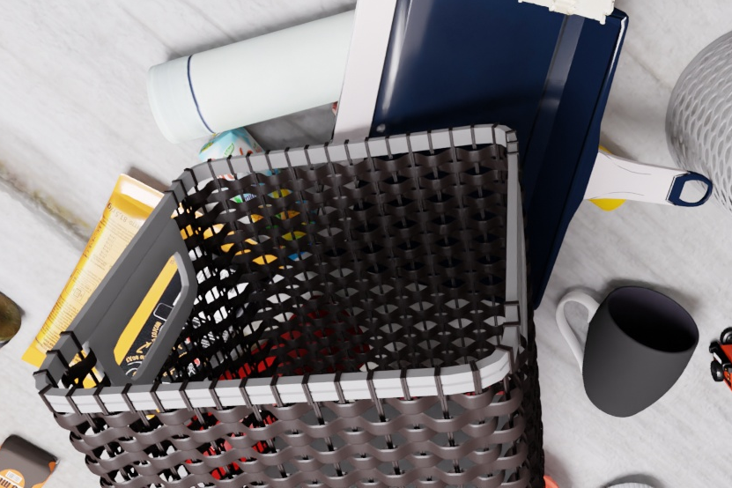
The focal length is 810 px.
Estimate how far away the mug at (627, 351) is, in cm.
72.6
